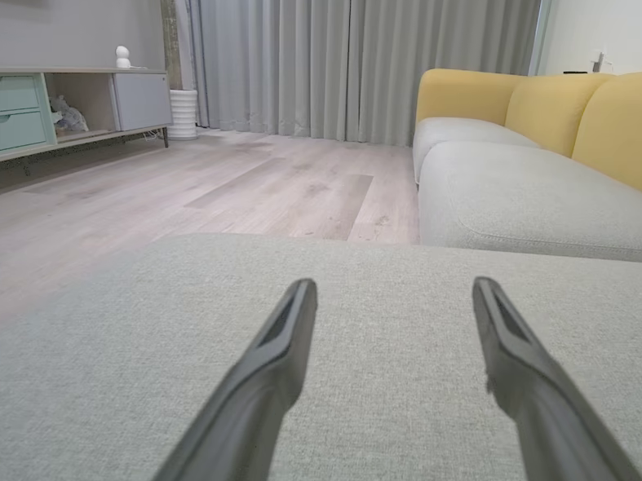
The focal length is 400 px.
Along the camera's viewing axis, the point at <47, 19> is 2.4 metres out.
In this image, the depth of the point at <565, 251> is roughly 0.6 metres.
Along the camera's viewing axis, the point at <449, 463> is 0.2 metres out.
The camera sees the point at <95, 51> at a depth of 2.7 metres.
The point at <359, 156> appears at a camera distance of 3.0 metres.
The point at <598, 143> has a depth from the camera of 1.3 metres.
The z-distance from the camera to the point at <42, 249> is 1.4 metres.
